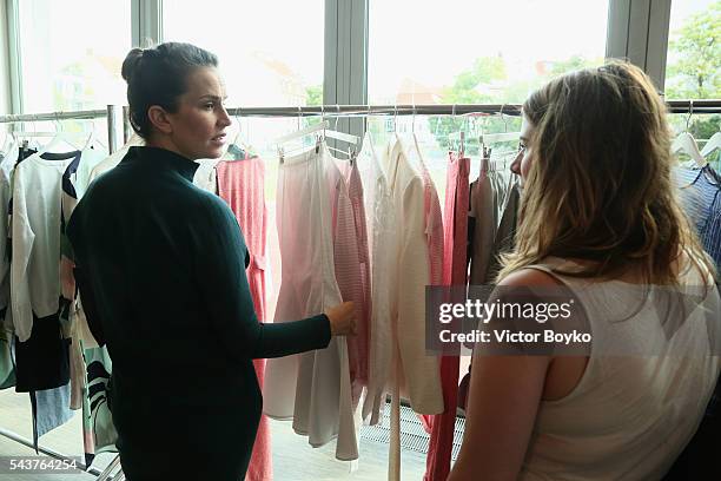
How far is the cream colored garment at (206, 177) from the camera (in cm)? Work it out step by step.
Edge pixels: (212, 159), (212, 193)
Physical size ≈ 10.2 cm
Size in the image = 193 − 159 = 34 px
Focal length ≈ 570 px
Distance from the camera = focal length × physical size / size in the image = 570 × 10.2 / 34 = 171.0 cm
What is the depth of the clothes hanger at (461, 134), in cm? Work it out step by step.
Edge pixels: (460, 104), (457, 157)
Physical size ≈ 13.3 cm
Size in the image = √((460 − 457)² + (157 − 104)²) = 53 px
Distance from the camera = focal length × physical size / size in the image = 570 × 13.3 / 53 = 143.0 cm
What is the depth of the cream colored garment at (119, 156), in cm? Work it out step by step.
Edge pixels: (89, 179), (142, 138)
Physical size ≈ 21.4 cm
Size in the image = √((142 − 89)² + (179 − 138)²) = 67 px
Distance from the camera = focal length × physical size / size in the image = 570 × 21.4 / 67 = 182.1 cm
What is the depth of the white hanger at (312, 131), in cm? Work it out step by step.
Edge pixels: (277, 138), (359, 138)
Physical size ≈ 22.0 cm
Size in the image = 359 − 277 = 82 px
Distance from the camera = focal length × physical size / size in the image = 570 × 22.0 / 82 = 152.9 cm
